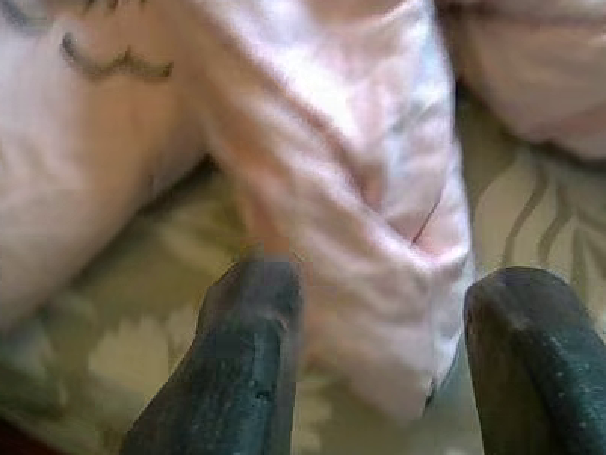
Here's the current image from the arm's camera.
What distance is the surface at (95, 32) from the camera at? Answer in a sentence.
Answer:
Along the camera's viewing axis, the surface at (95, 32) is 25.2 cm out.
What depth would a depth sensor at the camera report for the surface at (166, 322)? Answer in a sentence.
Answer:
The camera sees the surface at (166, 322) at a depth of 25.3 cm.
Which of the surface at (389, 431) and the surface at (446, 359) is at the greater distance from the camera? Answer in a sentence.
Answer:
Of the two, the surface at (389, 431) and the surface at (446, 359), the farther is the surface at (389, 431).
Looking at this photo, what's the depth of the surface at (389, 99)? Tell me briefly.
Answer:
The camera depth at the surface at (389, 99) is 20.1 cm.
